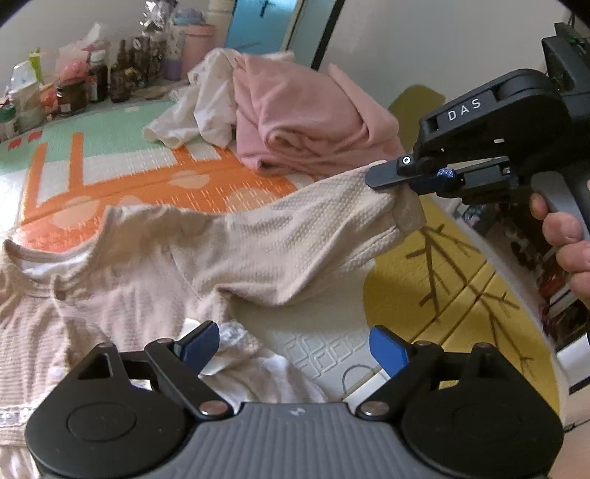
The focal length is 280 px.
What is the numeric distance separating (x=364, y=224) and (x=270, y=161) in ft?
0.589

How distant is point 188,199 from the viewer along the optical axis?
26.6 centimetres

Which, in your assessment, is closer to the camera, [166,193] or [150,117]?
[166,193]

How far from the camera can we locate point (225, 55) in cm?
36.7

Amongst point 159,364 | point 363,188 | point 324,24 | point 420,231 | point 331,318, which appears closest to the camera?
point 159,364

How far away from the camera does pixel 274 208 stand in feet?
0.736

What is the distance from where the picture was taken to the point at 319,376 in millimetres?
192

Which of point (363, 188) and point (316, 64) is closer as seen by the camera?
point (363, 188)

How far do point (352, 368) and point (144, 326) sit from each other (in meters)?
0.158

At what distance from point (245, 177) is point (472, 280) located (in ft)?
1.079

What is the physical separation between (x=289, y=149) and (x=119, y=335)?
0.893ft

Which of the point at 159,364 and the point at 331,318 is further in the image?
the point at 331,318

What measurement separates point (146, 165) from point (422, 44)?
5.041ft

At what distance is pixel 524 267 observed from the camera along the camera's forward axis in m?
1.981

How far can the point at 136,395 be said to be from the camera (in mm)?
57

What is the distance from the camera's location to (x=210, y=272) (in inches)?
7.91

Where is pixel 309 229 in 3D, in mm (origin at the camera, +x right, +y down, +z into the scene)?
(10, -23, 205)

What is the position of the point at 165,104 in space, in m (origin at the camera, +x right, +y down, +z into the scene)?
(-0.244, -0.295, 0.418)

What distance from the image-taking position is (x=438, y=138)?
0.120 meters

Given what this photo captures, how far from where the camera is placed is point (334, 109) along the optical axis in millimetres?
350

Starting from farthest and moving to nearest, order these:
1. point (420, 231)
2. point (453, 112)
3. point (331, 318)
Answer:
1. point (420, 231)
2. point (331, 318)
3. point (453, 112)

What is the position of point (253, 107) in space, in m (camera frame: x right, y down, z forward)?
(-0.057, -0.211, 0.333)
